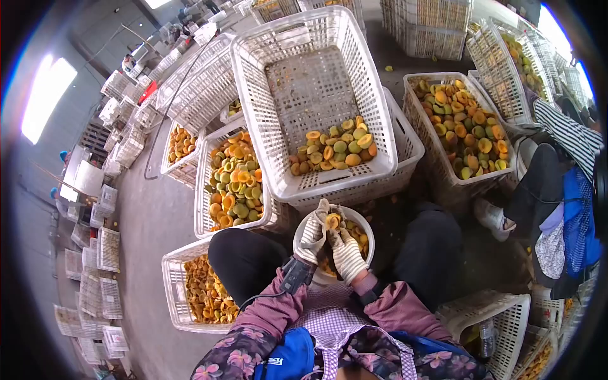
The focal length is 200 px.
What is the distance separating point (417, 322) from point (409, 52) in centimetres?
154.3

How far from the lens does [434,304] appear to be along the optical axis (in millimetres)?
372

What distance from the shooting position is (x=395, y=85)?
40.02 inches

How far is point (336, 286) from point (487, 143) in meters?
0.695

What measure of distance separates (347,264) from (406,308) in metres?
0.155

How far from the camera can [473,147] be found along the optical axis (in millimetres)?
502

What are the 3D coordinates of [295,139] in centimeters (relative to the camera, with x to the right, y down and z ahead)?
(-6.7, -22.0, 74.8)

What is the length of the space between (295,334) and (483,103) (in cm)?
99.7

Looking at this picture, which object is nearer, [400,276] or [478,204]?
[400,276]

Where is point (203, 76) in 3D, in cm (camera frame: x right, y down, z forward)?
(-49.6, -53.9, 66.4)

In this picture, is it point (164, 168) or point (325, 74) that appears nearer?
point (325, 74)

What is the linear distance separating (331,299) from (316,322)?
0.224ft

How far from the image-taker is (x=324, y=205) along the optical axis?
1.378 ft

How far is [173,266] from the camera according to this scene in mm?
725

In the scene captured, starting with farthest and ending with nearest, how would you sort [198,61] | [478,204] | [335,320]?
[198,61] → [478,204] → [335,320]

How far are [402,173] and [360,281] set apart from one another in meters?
0.454

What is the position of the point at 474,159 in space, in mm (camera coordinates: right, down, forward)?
(533, -114, 467)

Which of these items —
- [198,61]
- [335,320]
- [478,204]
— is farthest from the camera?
[198,61]

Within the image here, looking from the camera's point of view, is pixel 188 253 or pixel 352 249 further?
pixel 188 253

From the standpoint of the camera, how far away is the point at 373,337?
0.781ft

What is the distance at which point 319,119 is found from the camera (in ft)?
2.367

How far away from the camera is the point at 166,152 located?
0.949m

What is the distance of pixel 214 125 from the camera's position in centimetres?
99.6
